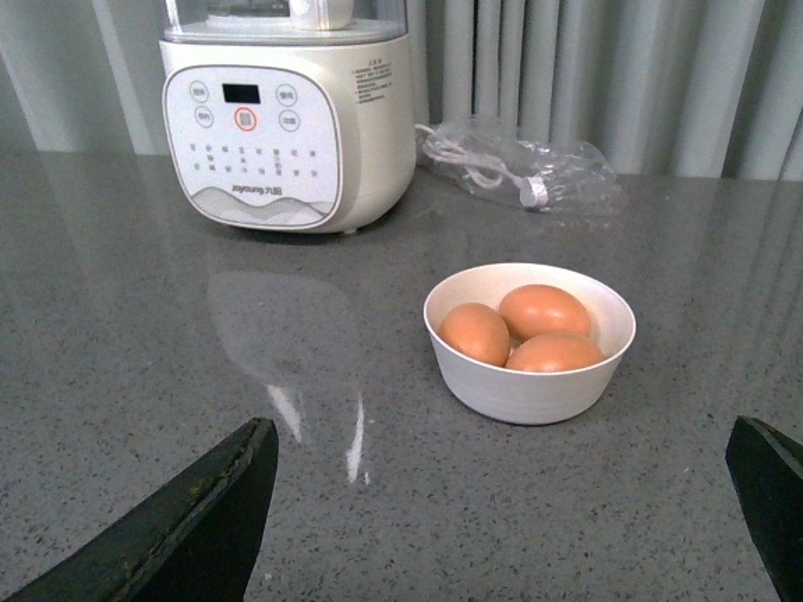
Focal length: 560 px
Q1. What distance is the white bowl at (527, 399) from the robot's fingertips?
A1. 0.182 m

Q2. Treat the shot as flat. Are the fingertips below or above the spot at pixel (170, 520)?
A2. above

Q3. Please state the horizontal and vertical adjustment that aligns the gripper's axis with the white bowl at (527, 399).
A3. 0.032 m to the right, 0.109 m down

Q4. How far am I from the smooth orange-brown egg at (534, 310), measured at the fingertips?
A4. 0.238 m

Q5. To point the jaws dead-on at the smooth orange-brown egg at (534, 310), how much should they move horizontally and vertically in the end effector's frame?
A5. 0.043 m to the right, 0.098 m down

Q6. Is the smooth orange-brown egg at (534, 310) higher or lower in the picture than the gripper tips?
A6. higher

